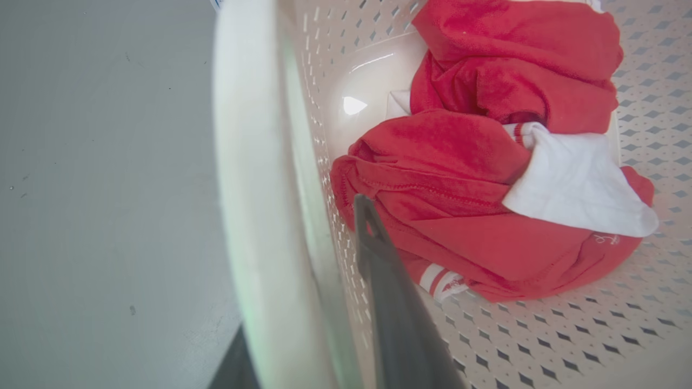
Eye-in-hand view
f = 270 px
[request] Q: distance between point (146,346) and point (112,257)? Measure in cm.
[reply] 14.6 centimetres
[request] What is the distance between the camera and point (203,187)? Measure in cm.
[reply] 41.5 centimetres
[request] Say whether point (112,257) is located less than 19 centimetres from the camera that shot this. True or false?
[reply] False
